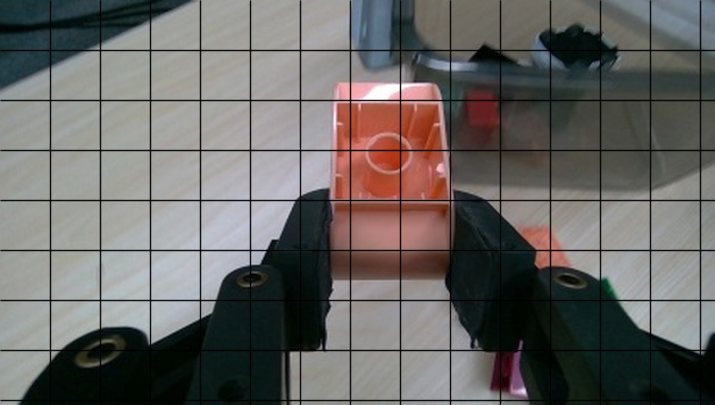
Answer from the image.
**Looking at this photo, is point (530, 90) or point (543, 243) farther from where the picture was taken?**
point (543, 243)

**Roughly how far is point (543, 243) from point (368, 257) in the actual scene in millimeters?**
185mm

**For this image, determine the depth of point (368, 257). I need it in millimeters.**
94mm

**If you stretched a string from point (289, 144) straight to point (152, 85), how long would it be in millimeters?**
144mm

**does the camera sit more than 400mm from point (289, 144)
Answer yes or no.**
no

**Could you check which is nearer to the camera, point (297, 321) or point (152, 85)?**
point (297, 321)

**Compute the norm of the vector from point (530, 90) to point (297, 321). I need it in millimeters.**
137mm

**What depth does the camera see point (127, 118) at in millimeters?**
310mm

